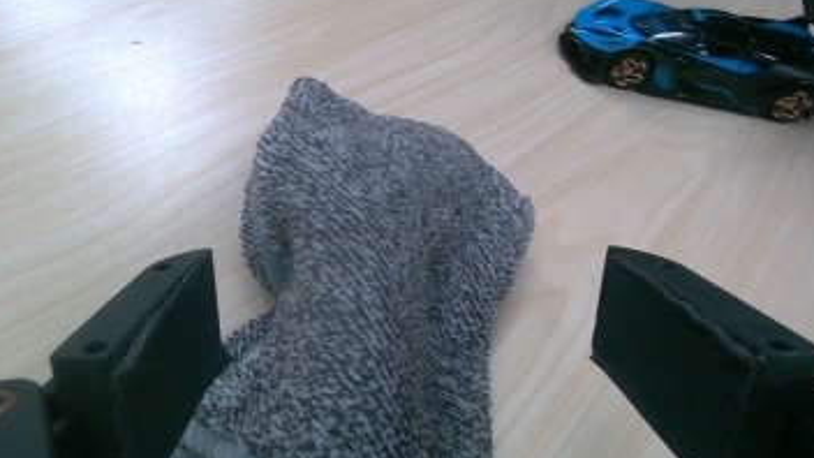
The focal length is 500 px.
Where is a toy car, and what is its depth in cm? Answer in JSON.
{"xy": [718, 58], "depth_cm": 26.6}
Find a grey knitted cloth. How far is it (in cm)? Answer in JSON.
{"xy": [338, 433], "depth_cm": 9.5}
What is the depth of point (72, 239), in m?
0.177
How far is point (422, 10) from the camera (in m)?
0.311
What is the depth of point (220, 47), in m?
0.261
